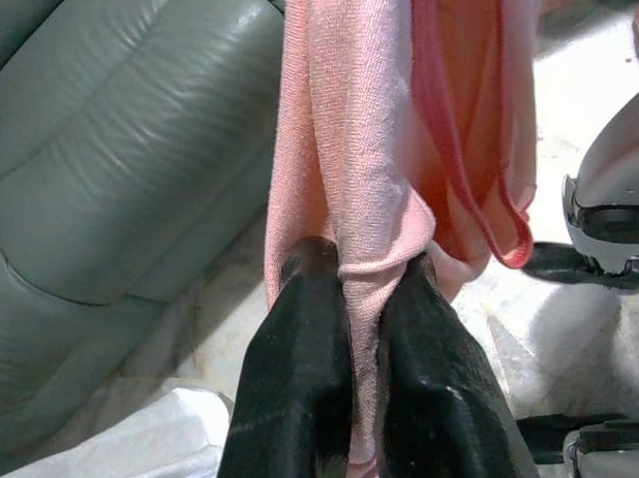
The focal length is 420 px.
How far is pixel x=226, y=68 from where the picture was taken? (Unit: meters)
0.571 m
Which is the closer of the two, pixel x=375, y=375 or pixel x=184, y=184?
Pixel x=375, y=375
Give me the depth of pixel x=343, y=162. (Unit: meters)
0.069 m
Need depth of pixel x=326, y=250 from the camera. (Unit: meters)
0.082 m
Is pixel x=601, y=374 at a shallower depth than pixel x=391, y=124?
Nope
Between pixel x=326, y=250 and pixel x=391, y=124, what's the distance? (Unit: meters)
0.028 m
